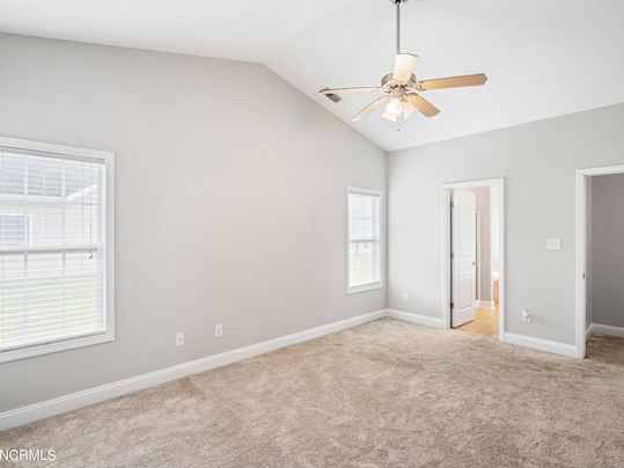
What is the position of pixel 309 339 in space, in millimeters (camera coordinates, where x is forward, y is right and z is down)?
(4598, -23, 1388)

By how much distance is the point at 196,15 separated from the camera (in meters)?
2.77

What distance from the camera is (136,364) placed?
324 cm

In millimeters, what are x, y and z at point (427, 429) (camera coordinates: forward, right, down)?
(2531, 847, 1421)

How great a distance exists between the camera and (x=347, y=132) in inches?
202

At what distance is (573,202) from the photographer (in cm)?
385

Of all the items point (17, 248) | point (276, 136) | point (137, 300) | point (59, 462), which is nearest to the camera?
point (59, 462)

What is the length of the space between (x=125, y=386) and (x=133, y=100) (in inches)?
101

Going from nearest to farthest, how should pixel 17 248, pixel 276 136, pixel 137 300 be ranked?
pixel 17 248
pixel 137 300
pixel 276 136

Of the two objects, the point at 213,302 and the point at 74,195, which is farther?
the point at 213,302

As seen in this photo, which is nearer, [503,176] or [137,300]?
[137,300]

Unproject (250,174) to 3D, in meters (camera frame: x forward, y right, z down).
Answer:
(4.01, -0.69, -0.68)

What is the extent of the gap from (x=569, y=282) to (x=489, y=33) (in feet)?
9.36

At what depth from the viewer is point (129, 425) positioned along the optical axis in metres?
2.68

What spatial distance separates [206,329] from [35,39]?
112 inches

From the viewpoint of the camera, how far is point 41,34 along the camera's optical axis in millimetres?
2701

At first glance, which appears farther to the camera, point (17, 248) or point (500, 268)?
point (500, 268)

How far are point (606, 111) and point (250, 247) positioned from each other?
4147 millimetres

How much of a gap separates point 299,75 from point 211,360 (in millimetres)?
3391

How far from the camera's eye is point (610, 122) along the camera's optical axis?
3.60 meters

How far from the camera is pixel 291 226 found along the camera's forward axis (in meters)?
4.43

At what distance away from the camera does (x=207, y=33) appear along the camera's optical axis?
3.10m

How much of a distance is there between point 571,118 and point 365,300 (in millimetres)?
3528
